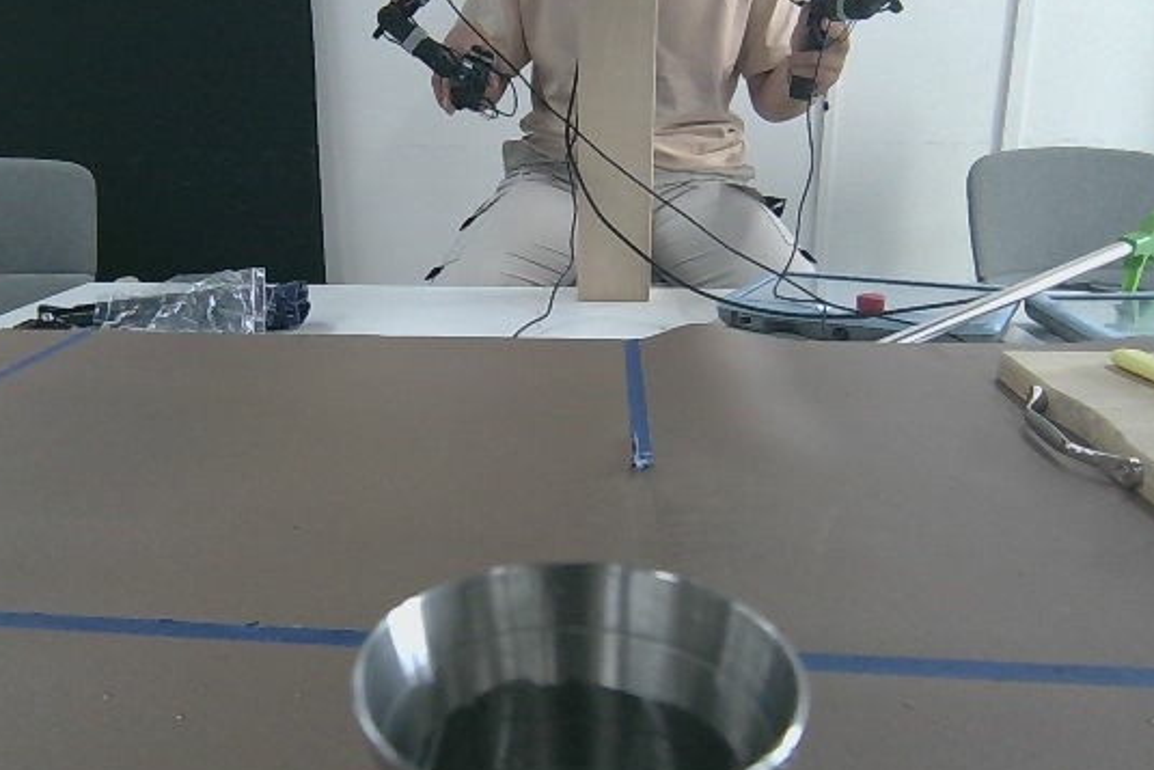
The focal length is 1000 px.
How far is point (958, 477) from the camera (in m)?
0.454
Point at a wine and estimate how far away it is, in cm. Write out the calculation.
Pixel: (583, 745)
Edges: (426, 746), (727, 746)
Span in pixels = 727 - 426 = 301 px
True span: about 3.6 cm
Depth = focal length * true span / span in pixels = 1000 * 3.6 / 301 = 12.0 cm
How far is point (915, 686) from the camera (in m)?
0.300
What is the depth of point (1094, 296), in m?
1.132
